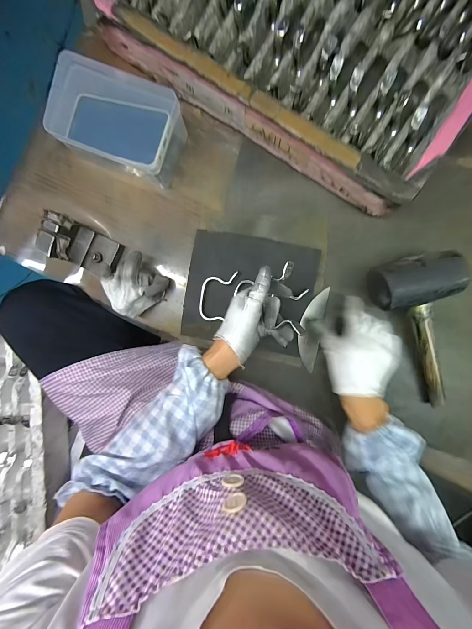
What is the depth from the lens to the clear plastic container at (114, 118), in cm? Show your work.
Opposite edges: (48, 92), (185, 144)
True span across the view ≈ 22.3 cm
Apparent span = √((185 - 48)² + (144 - 92)²) = 147 px
Focal length ≈ 280 px
Depth = focal length × true span / apparent span = 280 × 22.3 / 147 = 42.5 cm
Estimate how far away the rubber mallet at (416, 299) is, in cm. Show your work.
Opposite edges: (433, 252), (433, 406)
True span across the view ≈ 23.2 cm
Apparent span = 406 - 252 = 154 px
Depth = focal length × true span / apparent span = 280 × 23.2 / 154 = 42.2 cm
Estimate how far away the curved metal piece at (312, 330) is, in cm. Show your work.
Opposite edges: (325, 288), (308, 372)
True span across the view ≈ 14.0 cm
Apparent span = √((325 - 308)² + (372 - 288)²) = 86 px
Depth = focal length × true span / apparent span = 280 × 14.0 / 86 = 45.6 cm
